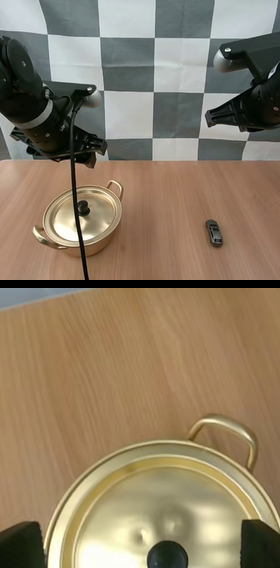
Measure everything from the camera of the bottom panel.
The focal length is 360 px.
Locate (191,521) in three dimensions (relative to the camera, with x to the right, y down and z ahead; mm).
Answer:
(37, 68, 250)

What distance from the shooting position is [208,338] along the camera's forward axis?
36.7 centimetres

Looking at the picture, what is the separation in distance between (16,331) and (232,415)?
0.242 meters

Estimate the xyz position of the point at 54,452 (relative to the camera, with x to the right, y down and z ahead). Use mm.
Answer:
(-80, 23, 347)

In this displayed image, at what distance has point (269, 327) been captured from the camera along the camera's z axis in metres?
0.363

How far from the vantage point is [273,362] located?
0.351 metres

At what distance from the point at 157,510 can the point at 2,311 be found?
0.932ft

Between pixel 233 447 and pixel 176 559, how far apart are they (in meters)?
0.145

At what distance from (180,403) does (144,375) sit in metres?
0.047

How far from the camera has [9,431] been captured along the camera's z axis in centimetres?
35.9

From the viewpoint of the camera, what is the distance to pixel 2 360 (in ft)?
1.258

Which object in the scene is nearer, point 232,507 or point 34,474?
point 232,507

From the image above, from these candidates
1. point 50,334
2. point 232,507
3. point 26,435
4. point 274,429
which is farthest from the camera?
point 50,334

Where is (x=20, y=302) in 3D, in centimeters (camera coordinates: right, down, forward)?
(-14.4, -15.2, 45.6)

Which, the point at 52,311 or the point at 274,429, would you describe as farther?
the point at 52,311

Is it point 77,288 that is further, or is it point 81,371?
point 77,288

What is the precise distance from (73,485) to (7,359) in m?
0.188

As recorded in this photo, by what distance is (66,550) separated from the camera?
252 millimetres

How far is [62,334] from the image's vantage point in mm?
385

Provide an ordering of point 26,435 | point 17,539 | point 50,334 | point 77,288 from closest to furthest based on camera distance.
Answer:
point 17,539
point 26,435
point 50,334
point 77,288

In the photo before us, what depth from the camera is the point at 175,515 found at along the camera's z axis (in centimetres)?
25.2

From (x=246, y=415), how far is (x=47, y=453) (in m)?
0.195

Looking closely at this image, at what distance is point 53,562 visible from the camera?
249mm
